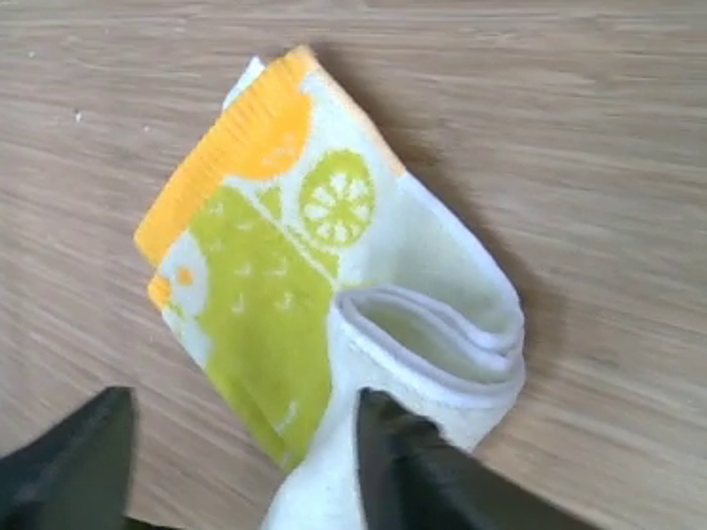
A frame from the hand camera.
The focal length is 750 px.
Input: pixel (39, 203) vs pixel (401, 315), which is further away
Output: pixel (39, 203)
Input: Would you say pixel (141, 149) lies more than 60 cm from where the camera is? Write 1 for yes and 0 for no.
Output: 0
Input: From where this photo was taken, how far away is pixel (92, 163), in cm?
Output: 40.7
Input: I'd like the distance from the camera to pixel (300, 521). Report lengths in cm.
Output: 25.7
